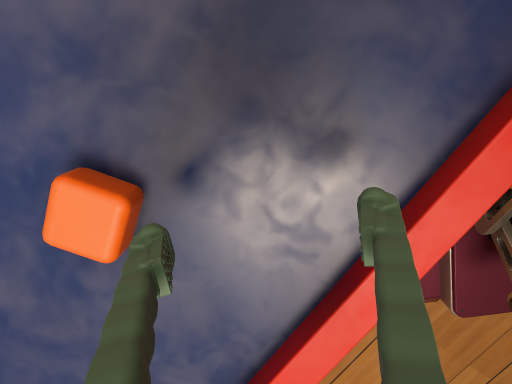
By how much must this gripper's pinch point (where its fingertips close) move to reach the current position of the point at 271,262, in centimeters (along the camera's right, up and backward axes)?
(0.8, -3.4, -7.0)

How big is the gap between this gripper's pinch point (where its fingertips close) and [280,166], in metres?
0.06

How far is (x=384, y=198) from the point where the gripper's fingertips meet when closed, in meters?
0.06

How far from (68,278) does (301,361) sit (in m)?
0.19

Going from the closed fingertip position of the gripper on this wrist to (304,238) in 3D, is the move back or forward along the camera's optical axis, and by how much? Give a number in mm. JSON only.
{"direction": "forward", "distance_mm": 63}

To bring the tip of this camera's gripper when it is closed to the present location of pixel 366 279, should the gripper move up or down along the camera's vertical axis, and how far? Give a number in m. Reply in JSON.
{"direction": "down", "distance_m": 0.040}

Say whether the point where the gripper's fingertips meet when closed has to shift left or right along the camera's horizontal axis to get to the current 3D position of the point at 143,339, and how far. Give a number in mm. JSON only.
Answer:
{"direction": "left", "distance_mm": 37}

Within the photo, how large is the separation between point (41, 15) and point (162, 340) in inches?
9.63

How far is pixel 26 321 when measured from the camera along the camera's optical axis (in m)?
0.27

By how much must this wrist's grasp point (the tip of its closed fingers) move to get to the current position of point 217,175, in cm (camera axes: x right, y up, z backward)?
(-3.0, 3.0, -5.2)

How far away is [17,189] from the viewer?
0.763 ft

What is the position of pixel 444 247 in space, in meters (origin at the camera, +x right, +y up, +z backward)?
(0.119, -0.035, -0.207)

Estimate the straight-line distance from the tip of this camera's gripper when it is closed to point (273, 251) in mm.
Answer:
72

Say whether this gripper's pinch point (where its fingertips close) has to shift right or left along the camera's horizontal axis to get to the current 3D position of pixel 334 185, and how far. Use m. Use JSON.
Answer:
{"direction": "right", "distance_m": 0.050}

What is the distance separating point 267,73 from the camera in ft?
0.67

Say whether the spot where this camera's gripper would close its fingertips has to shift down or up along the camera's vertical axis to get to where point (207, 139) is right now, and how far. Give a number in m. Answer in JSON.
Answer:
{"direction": "up", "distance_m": 0.053}

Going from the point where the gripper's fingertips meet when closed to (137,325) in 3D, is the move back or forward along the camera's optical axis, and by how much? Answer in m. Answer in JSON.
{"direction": "back", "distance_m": 0.074}

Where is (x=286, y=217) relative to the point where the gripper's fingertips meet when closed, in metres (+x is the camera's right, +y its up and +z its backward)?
(0.018, 0.000, -0.059)

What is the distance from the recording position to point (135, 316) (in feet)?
0.33

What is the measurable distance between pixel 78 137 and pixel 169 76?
0.08 m
